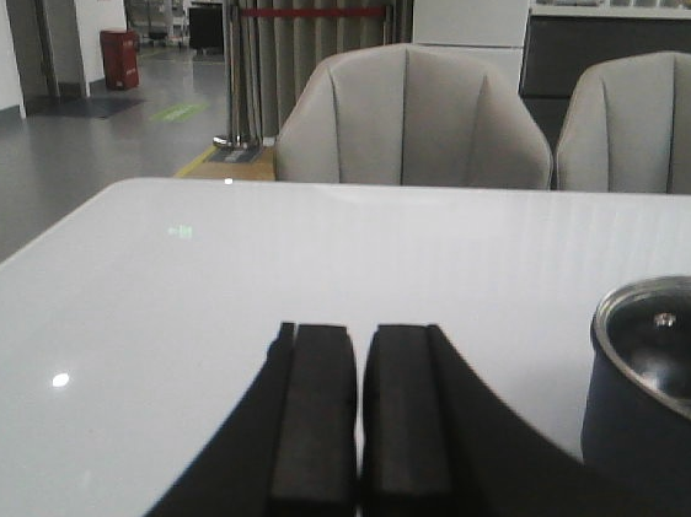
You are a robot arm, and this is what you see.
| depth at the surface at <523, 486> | 7cm |
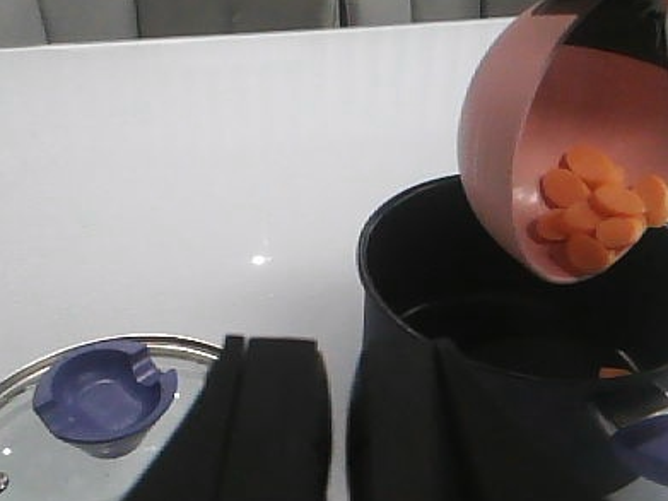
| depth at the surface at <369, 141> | 70cm |
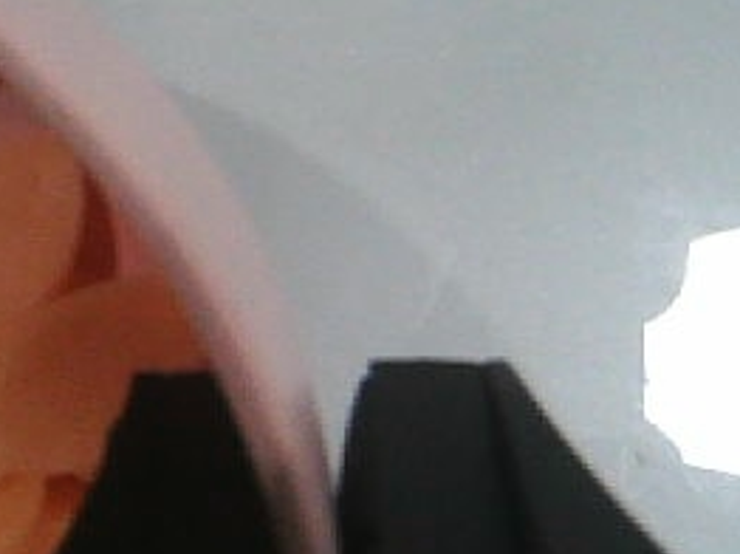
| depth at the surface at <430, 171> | 17cm |
